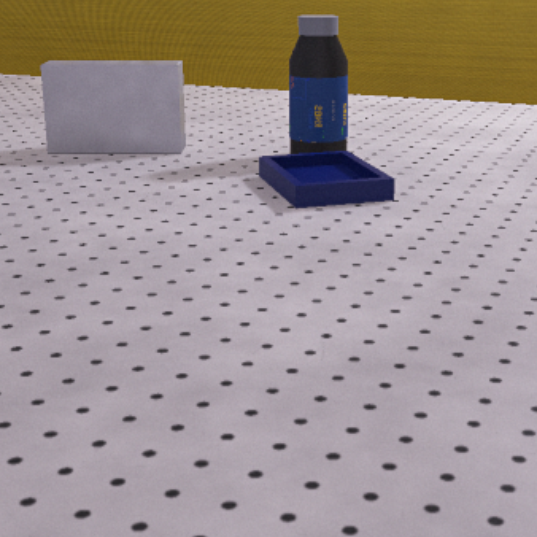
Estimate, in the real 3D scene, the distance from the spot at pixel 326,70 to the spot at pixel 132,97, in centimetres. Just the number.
15
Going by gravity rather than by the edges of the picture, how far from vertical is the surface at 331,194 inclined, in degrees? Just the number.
0
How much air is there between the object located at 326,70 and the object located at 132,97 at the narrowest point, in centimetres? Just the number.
8
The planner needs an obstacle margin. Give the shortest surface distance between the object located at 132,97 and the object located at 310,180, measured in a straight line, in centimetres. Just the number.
10
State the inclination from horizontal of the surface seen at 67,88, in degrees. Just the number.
90
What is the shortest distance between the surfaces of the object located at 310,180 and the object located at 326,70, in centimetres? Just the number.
3
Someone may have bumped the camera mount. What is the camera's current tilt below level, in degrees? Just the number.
18
